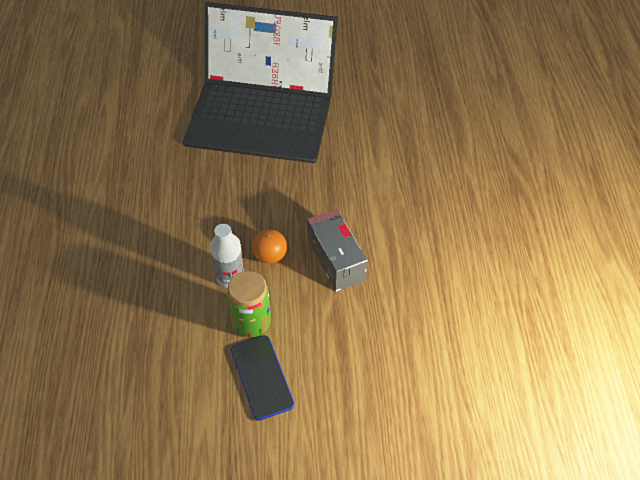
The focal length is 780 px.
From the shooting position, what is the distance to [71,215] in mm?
1611

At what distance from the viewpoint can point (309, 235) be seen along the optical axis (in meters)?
1.55

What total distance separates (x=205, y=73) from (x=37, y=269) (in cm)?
60.7

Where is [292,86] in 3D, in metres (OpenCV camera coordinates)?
(-0.064, -0.357, 1.803)

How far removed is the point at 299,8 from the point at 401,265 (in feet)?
2.72

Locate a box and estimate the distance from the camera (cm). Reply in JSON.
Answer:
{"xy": [336, 250], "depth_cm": 147.5}

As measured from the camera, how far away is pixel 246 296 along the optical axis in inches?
53.23

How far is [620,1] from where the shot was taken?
2.03 m

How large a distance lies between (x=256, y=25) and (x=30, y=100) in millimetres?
558

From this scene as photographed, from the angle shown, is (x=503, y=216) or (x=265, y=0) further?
(x=265, y=0)

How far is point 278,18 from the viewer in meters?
1.73

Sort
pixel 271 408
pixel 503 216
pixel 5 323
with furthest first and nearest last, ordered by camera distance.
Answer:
pixel 503 216
pixel 5 323
pixel 271 408

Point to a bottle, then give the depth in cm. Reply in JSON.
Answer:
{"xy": [226, 254], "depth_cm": 142.2}

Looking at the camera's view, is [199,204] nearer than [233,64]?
Yes

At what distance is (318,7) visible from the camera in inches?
79.25

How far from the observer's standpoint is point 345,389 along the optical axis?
4.545 ft

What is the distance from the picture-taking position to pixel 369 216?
5.294 feet

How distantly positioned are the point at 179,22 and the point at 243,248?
2.402 ft

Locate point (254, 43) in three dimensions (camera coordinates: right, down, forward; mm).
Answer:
(-149, -447, 1766)
